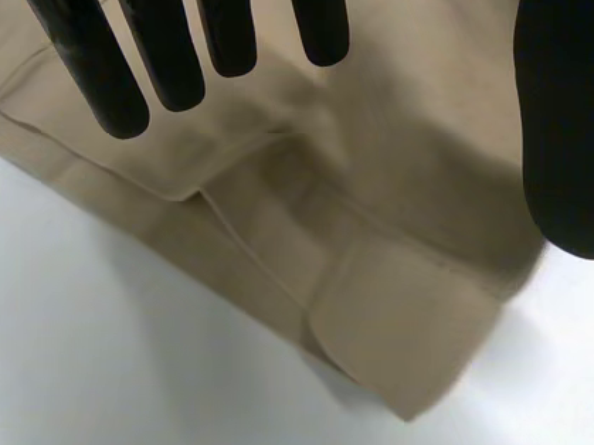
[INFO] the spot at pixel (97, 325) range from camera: 19.8 centimeters.
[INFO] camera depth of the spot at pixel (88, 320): 19.9 centimeters.
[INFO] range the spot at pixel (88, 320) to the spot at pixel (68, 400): 2.7 centimeters.
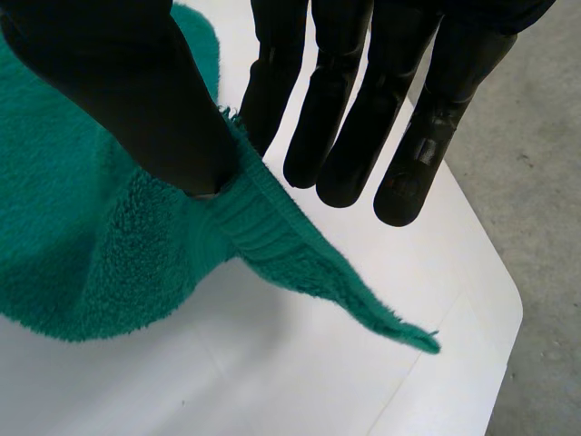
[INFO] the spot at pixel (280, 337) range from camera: 28.9 centimeters.
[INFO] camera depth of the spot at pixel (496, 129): 56.7 centimeters.
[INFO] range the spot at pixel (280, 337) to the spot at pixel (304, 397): 5.0 centimeters.
